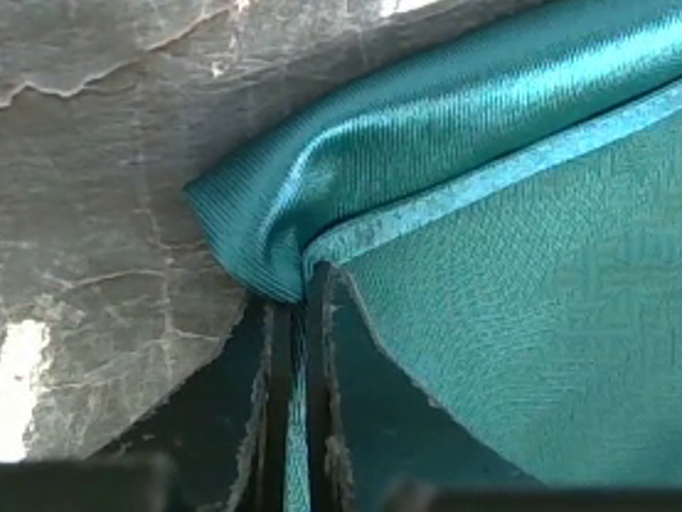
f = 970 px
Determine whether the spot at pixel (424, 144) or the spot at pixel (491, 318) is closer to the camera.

Checking the spot at pixel (424, 144) against the spot at pixel (491, 318), the one with less depth is the spot at pixel (424, 144).

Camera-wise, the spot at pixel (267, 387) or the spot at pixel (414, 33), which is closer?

Checking the spot at pixel (267, 387) against the spot at pixel (414, 33), the one with less depth is the spot at pixel (267, 387).

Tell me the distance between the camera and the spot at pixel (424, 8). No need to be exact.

The camera is separated from the spot at pixel (424, 8) by 5 inches.

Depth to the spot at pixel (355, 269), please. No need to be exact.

Along the camera's viewing axis, the spot at pixel (355, 269) is 6 inches out.

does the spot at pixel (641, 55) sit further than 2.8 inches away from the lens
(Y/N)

Y.

